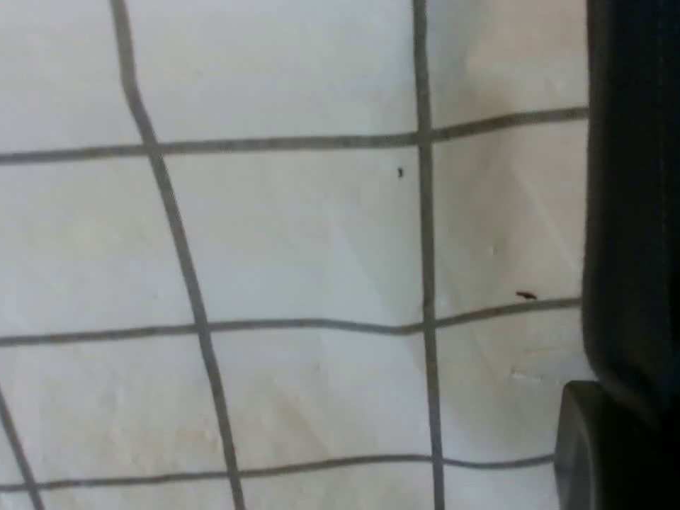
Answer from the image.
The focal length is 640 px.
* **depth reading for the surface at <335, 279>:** 130 millimeters
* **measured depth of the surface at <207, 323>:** 136 millimeters
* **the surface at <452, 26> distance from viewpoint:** 108 millimeters
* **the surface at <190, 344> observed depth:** 139 millimeters
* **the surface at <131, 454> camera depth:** 152 millimeters
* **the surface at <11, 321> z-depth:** 138 millimeters
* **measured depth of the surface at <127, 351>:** 140 millimeters
